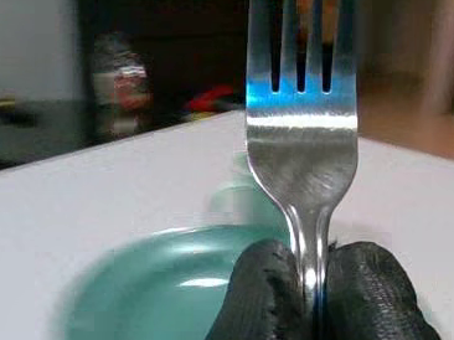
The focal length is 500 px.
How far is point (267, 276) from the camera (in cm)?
7.8
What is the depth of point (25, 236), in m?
0.44
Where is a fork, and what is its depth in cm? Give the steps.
Position in the image: (302, 132)
Edge pixels: (247, 139), (356, 139)
Apparent size = 356 - 247 = 109 px
True size: about 2.5 cm
Depth = focal length * true size / apparent size = 500 * 2.5 / 109 = 11.5 cm
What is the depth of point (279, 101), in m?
0.12
